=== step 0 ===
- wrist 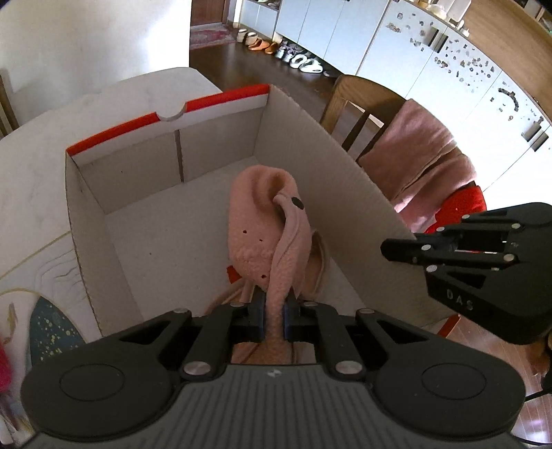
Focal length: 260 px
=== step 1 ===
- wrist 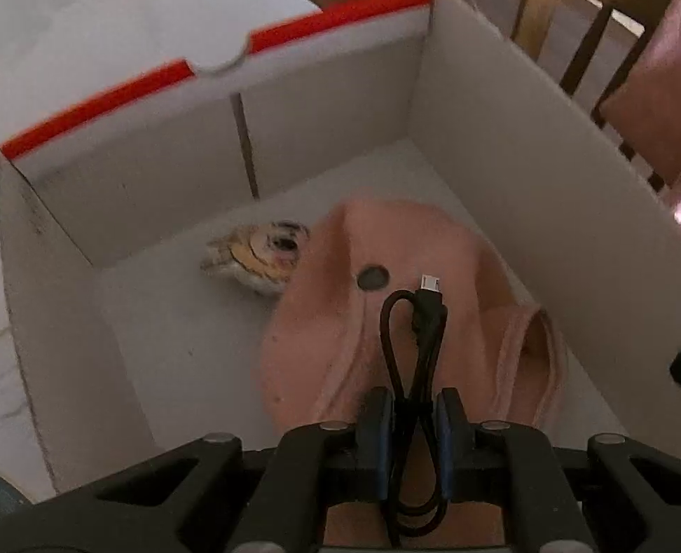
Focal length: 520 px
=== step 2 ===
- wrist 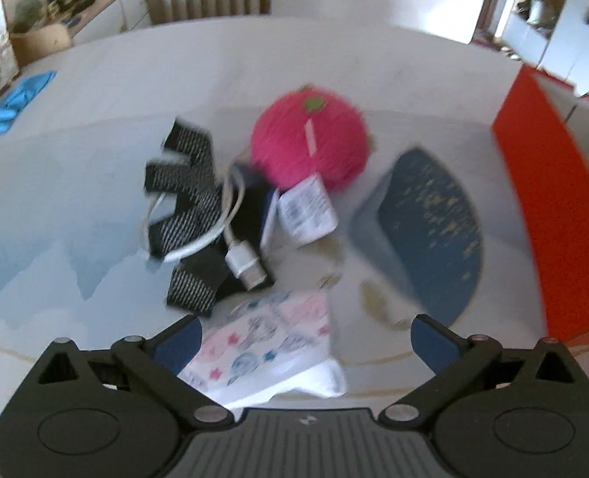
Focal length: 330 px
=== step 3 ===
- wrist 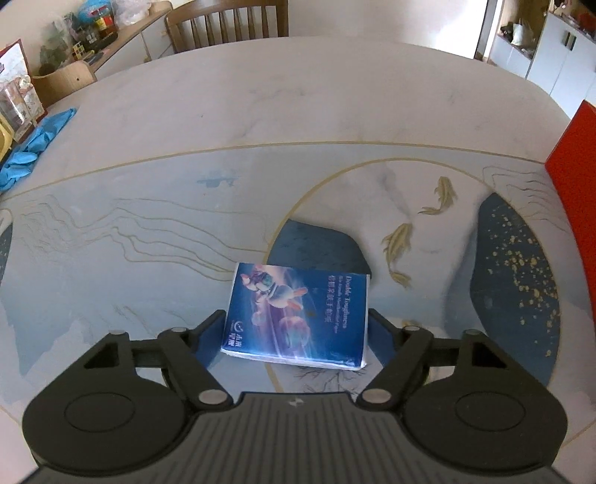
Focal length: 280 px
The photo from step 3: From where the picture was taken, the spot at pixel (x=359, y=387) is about 14.6 cm away.
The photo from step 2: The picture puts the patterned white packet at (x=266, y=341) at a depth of 21.2 cm.
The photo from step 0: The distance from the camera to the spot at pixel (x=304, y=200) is 27.0 cm.
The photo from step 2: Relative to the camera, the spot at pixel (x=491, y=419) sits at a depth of 4.9 cm.
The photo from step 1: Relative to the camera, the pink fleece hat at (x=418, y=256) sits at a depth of 20.3 cm.
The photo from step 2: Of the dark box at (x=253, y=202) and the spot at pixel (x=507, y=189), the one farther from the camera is the spot at pixel (x=507, y=189).
